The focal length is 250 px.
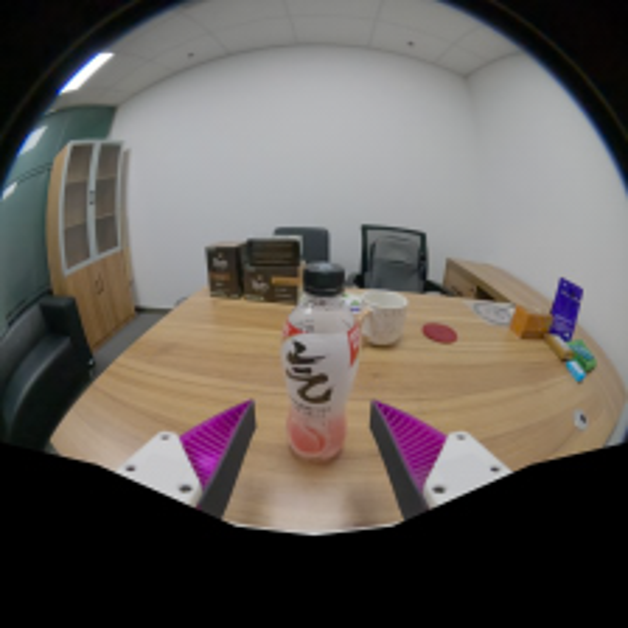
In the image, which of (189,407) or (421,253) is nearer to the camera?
(189,407)

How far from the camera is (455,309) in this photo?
2.109 feet

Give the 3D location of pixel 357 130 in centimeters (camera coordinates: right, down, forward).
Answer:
(30.9, -131.3, 137.6)

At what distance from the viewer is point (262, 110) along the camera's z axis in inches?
52.20

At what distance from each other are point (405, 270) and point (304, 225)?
0.831 m

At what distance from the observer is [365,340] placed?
467 mm

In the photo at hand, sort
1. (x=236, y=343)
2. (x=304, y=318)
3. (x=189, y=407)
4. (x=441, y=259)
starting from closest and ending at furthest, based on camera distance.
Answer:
(x=304, y=318) < (x=189, y=407) < (x=236, y=343) < (x=441, y=259)

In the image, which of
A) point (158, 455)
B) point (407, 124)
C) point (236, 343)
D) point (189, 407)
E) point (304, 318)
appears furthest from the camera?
point (407, 124)

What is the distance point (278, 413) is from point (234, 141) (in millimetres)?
1917

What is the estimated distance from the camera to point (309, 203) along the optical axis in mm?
1647

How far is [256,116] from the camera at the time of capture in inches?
53.11

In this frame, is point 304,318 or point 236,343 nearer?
point 304,318

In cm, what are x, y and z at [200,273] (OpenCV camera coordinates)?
(-97.2, -34.0, 191.8)

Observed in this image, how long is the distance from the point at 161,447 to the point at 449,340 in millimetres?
546

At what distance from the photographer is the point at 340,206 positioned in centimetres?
163.9

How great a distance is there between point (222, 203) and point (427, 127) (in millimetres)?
1708

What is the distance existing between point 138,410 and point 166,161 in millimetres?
2146

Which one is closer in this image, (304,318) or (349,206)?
(304,318)

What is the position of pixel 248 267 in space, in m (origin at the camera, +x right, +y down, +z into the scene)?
(-0.169, -0.116, 0.604)

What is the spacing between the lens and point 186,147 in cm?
144.9

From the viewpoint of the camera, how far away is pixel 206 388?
1.114 ft

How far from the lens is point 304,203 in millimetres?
1646

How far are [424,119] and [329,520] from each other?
217.2cm
